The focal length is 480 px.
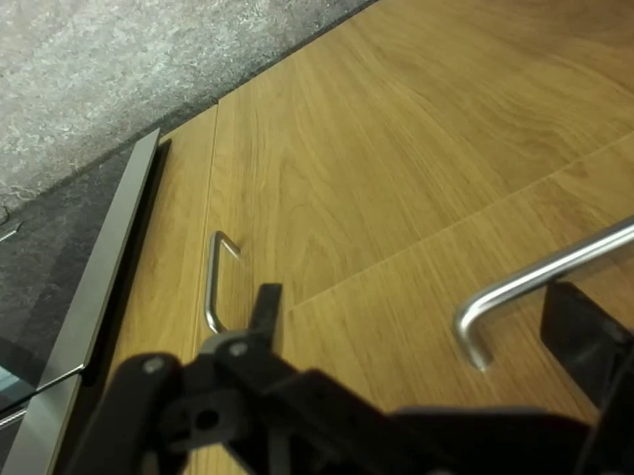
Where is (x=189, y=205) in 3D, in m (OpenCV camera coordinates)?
(-0.143, -0.036, 0.547)

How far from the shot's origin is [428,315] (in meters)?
0.204

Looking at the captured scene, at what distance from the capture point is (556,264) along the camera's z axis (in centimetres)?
15.8

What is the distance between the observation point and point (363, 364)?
0.204 meters

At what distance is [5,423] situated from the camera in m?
0.385

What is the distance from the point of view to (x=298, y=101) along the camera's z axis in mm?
596

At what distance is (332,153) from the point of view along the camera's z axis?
45.9 centimetres

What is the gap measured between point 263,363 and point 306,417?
27 mm

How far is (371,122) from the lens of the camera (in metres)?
0.461

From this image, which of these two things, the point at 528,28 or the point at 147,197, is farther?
the point at 147,197

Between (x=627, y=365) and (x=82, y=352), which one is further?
(x=82, y=352)

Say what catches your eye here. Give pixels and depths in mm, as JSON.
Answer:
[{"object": "silver bar handle", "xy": [592, 243], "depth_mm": 157}]

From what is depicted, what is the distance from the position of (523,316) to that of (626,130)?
0.177 metres

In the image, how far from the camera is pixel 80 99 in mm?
841

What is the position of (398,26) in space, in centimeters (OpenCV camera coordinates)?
(10.2, -26.4, 60.4)

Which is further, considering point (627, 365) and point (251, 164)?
point (251, 164)

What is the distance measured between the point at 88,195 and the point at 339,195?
47.6 cm

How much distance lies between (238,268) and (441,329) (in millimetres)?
235
